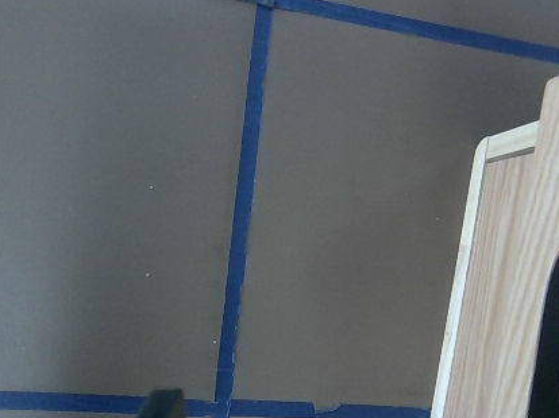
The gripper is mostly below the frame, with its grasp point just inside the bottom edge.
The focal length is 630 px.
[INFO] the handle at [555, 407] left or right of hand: right
